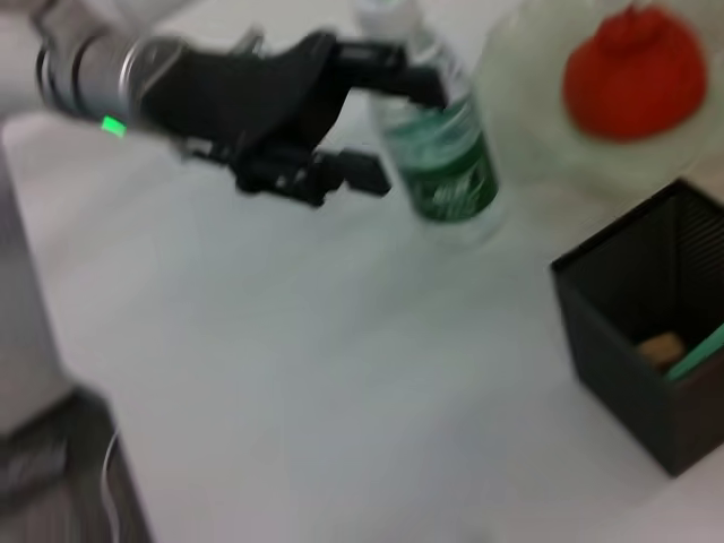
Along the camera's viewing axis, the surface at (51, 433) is 1317 mm out.
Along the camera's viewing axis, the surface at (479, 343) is 409 mm out.
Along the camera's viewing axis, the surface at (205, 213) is 558 mm out.
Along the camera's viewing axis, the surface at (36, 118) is 741 mm out.
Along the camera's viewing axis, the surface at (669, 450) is 307 mm out.
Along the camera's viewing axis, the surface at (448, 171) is 395 mm out.
